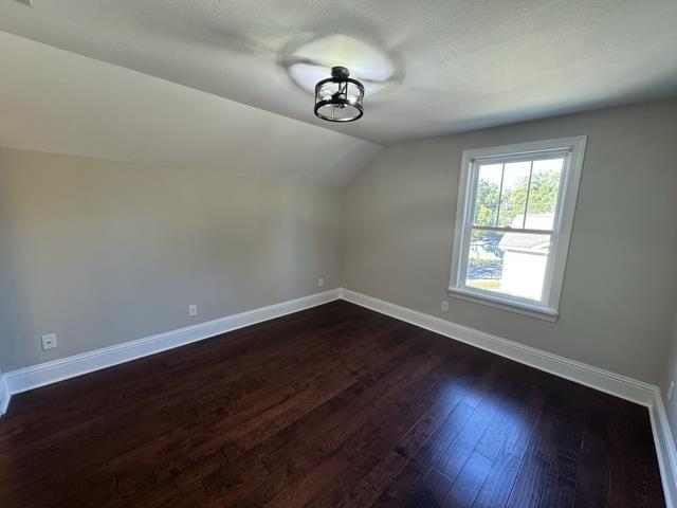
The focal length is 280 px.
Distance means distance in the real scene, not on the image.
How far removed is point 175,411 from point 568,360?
3340 millimetres

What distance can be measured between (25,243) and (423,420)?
10.7 ft

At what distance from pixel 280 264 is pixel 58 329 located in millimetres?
2181

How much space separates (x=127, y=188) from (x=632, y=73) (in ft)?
12.4

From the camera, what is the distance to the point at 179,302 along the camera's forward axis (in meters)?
2.93

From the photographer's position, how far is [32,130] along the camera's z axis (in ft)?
6.34

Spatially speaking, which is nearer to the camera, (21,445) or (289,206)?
(21,445)

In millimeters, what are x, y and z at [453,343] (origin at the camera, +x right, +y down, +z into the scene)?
(1307, 1018, 3182)

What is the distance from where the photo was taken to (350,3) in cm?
116

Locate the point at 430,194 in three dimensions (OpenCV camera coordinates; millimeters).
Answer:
(1116, -729, 3406)

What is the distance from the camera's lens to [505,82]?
1.83 meters

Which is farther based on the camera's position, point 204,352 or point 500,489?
point 204,352

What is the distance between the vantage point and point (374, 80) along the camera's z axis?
184 centimetres

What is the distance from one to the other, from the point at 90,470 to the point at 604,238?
392 centimetres

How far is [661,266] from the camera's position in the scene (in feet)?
6.97

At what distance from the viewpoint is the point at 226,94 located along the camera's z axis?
216cm

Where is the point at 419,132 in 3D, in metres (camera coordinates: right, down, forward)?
(0.89, -1.34, 3.09)

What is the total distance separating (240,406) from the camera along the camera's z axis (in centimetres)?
210

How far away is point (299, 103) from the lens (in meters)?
2.29

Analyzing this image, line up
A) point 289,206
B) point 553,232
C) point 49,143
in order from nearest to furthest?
point 49,143 → point 553,232 → point 289,206

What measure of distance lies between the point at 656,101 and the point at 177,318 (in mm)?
4500

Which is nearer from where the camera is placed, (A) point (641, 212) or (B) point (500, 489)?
(B) point (500, 489)

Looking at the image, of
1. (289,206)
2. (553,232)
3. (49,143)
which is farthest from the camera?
(289,206)
